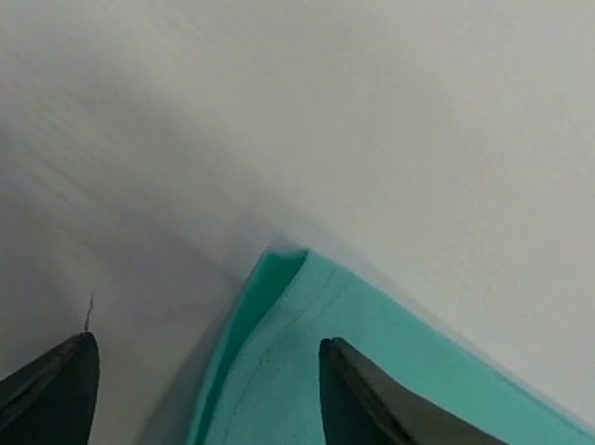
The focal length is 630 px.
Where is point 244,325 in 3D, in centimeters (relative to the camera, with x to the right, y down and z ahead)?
(-1.4, 2.8, 16.7)

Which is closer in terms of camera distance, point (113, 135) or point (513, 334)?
point (113, 135)

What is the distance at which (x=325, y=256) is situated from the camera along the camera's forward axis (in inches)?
6.97

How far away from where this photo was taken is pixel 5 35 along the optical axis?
0.134 m

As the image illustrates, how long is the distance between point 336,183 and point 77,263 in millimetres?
73

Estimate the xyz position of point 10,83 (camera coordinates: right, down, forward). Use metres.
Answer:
(-0.063, -0.031, 0.135)

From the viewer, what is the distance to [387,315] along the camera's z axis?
0.189 metres

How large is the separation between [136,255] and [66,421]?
49 mm

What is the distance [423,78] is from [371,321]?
0.234 feet

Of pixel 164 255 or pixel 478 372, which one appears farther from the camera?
pixel 478 372

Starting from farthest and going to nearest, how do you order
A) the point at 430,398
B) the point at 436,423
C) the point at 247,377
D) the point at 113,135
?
the point at 430,398
the point at 247,377
the point at 113,135
the point at 436,423

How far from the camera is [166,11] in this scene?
0.492ft

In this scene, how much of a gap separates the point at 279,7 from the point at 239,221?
5.5 centimetres

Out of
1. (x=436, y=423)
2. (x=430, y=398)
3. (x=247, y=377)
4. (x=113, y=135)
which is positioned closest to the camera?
(x=436, y=423)

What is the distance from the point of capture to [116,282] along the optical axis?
5.91 inches

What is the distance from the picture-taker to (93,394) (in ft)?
0.451

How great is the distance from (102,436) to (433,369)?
104 millimetres

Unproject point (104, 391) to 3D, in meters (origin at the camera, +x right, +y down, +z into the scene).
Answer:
(-0.049, 0.043, 0.151)

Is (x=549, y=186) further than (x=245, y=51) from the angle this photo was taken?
Yes

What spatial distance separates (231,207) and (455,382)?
9.8 cm

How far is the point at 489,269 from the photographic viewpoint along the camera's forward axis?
0.206 m

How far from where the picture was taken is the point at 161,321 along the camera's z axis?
0.512 feet

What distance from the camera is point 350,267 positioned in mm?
181
